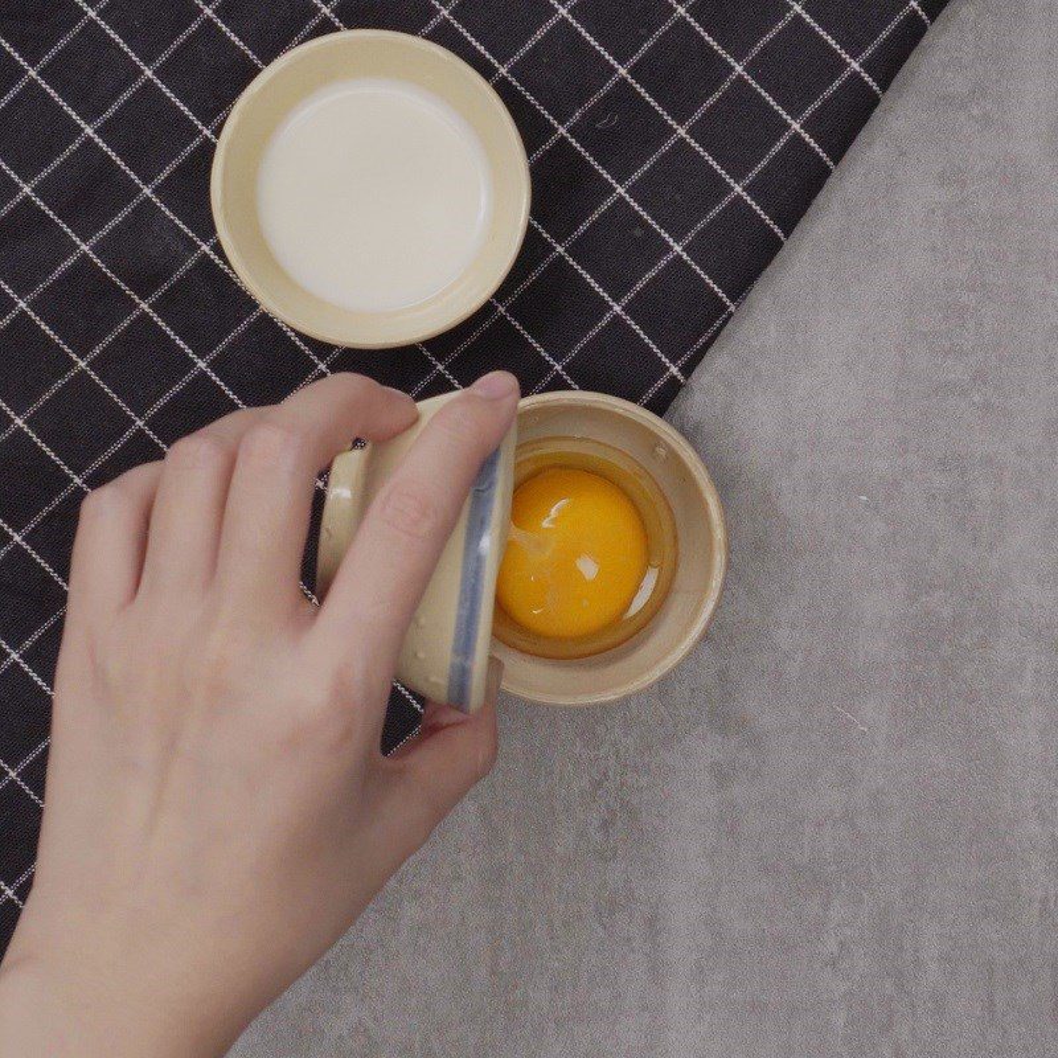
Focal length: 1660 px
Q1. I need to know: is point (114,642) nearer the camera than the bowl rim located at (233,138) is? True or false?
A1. true

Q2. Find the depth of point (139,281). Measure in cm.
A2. I'd estimate 48.4cm.

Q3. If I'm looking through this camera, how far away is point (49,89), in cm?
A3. That's 48.3cm.

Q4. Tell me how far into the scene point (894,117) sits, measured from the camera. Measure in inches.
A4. It's 19.2in away.

